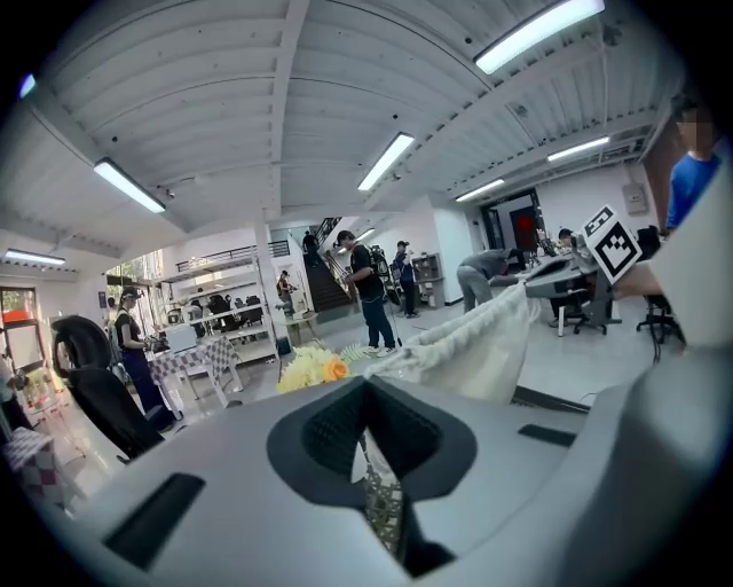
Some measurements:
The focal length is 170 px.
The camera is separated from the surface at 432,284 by 391.1 cm.
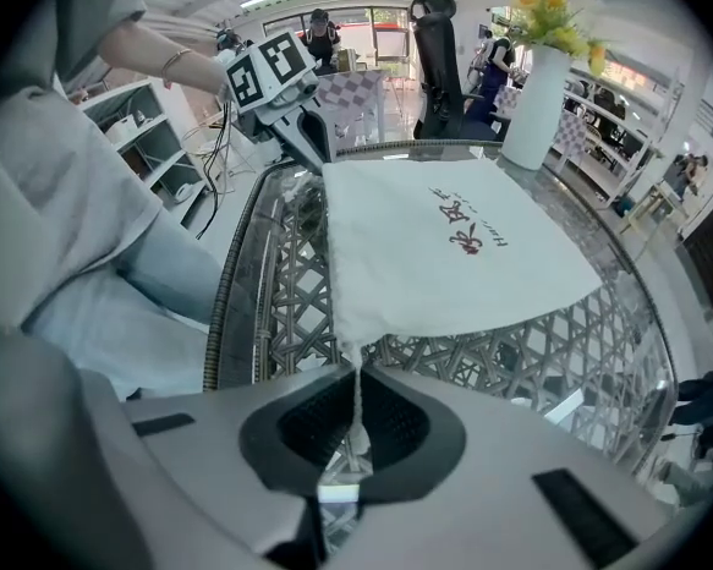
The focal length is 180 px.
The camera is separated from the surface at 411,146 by 30.1 cm.
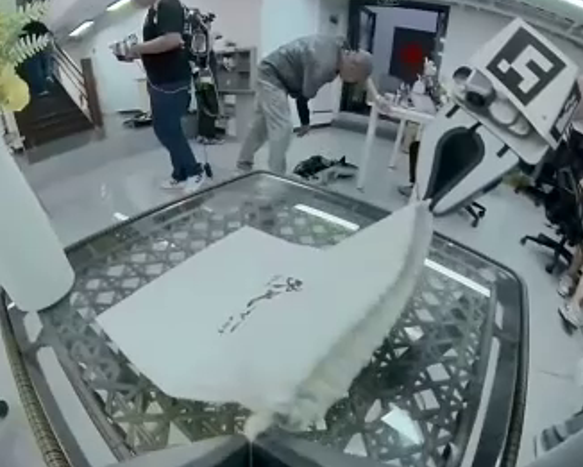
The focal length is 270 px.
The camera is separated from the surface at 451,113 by 26.4 cm.
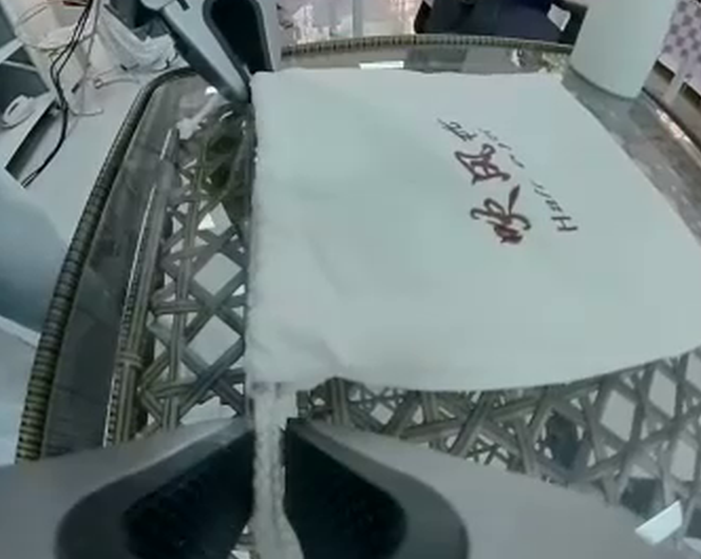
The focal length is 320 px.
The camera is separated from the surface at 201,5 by 16.8 cm.
